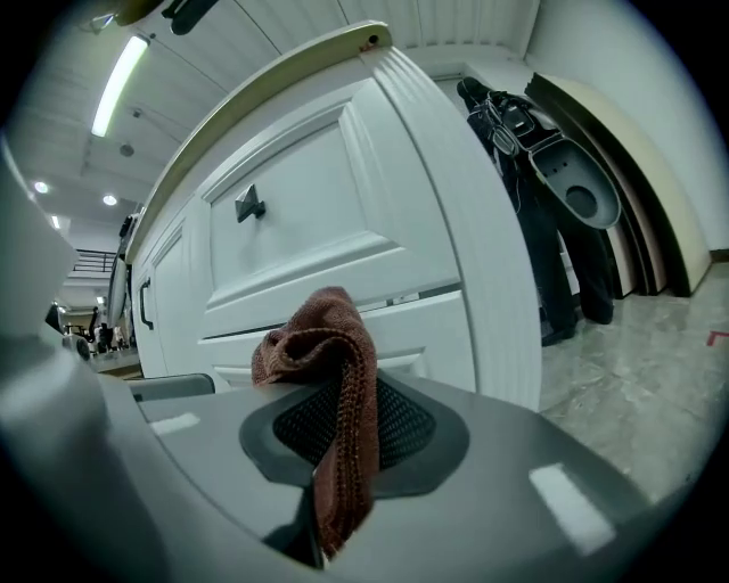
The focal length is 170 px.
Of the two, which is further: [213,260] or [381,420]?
[213,260]

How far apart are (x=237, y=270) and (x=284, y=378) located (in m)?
0.14

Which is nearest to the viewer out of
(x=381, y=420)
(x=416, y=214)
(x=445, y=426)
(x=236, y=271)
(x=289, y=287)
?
(x=445, y=426)

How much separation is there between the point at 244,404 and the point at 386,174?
156 millimetres

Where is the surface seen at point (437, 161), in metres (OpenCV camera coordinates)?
(0.053, -0.090, 0.102)

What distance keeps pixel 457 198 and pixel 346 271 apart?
91 millimetres

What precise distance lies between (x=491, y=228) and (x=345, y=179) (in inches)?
4.45

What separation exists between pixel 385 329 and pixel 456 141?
14.9 centimetres

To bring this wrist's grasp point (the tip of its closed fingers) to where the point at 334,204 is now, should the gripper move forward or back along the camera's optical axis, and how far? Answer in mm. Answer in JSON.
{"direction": "forward", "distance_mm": 20}

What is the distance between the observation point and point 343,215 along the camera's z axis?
0.409 ft

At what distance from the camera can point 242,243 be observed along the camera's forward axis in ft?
0.51

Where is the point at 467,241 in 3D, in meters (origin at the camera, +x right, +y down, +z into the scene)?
(0.066, -0.028, 0.099)

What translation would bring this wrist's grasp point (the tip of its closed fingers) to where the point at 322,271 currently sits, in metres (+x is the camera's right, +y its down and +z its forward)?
(-0.023, -0.064, 0.018)

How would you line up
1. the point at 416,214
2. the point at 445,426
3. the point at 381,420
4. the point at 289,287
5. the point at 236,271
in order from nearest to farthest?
the point at 445,426, the point at 381,420, the point at 416,214, the point at 289,287, the point at 236,271

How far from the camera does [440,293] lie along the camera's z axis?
104 mm

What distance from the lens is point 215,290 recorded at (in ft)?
0.54

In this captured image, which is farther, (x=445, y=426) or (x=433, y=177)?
(x=433, y=177)

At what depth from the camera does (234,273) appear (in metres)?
0.16

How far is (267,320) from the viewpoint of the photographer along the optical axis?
0.14 m

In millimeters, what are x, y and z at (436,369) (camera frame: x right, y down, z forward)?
(48, 55, 102)

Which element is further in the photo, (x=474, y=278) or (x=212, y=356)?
(x=212, y=356)

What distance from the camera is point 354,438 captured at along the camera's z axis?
77 millimetres

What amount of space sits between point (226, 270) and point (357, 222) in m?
0.16

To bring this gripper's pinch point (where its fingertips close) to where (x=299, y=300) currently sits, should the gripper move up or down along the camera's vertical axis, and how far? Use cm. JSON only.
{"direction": "up", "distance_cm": 4.2}

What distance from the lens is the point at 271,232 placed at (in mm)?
145

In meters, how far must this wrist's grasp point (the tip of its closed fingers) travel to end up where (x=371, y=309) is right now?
0.04

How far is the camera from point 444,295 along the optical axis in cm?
10.2
